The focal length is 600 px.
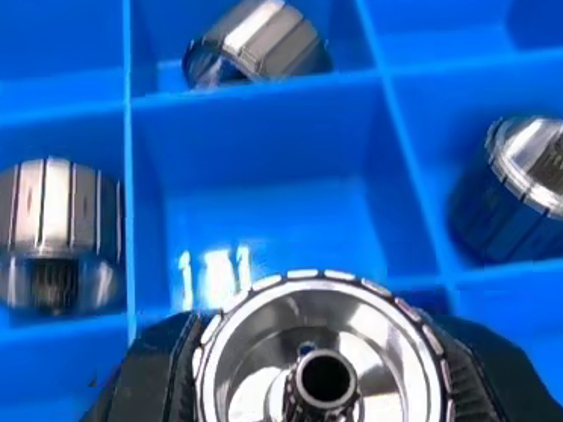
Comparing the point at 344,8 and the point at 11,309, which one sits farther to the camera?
the point at 344,8

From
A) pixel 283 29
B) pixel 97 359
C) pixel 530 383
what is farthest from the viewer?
pixel 283 29

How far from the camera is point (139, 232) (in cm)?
11.3

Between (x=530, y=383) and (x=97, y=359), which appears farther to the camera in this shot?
(x=97, y=359)

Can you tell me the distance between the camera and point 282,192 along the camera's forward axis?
0.145 meters

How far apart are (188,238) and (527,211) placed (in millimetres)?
72

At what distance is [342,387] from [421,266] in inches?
1.49

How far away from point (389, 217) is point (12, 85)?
0.108 m

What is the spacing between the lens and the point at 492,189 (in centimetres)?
12.3

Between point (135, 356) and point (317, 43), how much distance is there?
86mm

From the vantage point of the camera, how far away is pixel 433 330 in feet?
0.288

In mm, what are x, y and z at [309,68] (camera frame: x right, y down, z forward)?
(6, -31, 137)

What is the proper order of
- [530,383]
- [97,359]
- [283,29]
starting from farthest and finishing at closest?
[283,29] → [97,359] → [530,383]

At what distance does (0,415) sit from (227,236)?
62 mm

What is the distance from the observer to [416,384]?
8.1 cm

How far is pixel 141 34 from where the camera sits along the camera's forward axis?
0.145m

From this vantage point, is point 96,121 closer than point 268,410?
No

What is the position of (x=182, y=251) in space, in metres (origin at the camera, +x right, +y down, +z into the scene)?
(-0.023, 0.010, 0.136)

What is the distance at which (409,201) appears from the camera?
11.6 centimetres

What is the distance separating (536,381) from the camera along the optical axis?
0.075 meters

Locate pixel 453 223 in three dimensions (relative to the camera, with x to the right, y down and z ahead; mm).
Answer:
(38, 3, 137)

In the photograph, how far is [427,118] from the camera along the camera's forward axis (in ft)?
0.445

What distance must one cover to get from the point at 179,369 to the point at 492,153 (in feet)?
0.256
